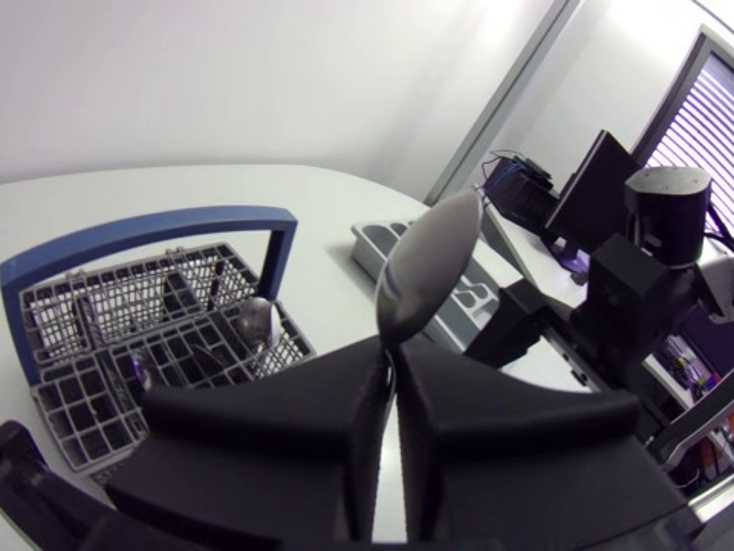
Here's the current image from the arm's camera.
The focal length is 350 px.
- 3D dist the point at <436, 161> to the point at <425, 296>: 137.0 cm.
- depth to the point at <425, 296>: 7.9 cm.
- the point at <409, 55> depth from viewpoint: 79.7 cm.
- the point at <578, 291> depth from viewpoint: 114.3 cm.
